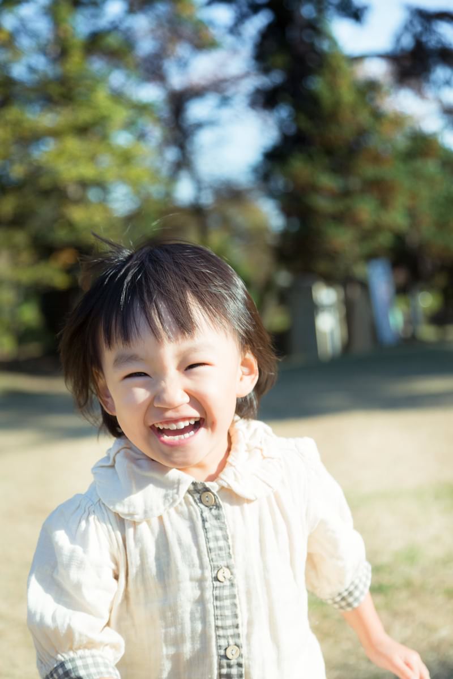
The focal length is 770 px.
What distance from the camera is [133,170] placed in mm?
11680

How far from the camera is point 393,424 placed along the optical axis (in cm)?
547

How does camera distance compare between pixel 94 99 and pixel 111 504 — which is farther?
pixel 94 99

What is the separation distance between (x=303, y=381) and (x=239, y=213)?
12125mm

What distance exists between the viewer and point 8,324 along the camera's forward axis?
53.7ft

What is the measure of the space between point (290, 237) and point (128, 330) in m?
12.7

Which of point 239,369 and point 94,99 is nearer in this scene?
point 239,369

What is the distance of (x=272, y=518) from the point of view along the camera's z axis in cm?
134

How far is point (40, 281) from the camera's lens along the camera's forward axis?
42.1ft

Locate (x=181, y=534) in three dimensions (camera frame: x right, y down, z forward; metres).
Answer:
(-0.07, 0.32, 1.26)

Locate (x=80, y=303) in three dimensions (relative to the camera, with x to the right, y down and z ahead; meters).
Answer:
(-0.26, -0.07, 1.39)

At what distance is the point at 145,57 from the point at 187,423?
1565 centimetres

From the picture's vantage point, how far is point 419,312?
53.3 feet

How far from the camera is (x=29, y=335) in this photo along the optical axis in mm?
16453

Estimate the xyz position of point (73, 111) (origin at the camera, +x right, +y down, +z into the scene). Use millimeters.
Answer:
(-2244, -3359, 11258)

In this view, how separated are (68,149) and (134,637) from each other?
10343 mm

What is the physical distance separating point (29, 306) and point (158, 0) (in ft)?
23.5

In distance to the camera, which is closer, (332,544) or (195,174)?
(332,544)

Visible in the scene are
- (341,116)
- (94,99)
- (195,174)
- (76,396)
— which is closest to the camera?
(76,396)

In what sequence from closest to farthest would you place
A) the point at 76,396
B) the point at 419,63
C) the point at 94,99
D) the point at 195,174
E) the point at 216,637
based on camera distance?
1. the point at 216,637
2. the point at 76,396
3. the point at 419,63
4. the point at 94,99
5. the point at 195,174

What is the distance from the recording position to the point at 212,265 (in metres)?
1.38

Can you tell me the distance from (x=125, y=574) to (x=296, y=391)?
6575 mm

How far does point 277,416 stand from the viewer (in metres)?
6.22
